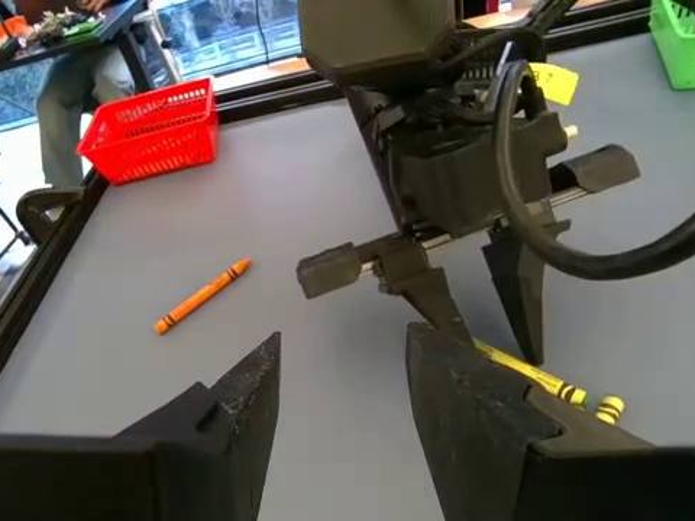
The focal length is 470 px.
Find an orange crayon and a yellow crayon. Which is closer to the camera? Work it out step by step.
Orange crayon: pixel (213, 288), depth ≈ 36.3 cm
Yellow crayon: pixel (611, 405), depth ≈ 22.6 cm
Compare the depths: 22.6 < 36.3
Closer to the camera: yellow crayon
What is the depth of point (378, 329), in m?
0.30
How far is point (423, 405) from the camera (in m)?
0.09
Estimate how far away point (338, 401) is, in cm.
27.2
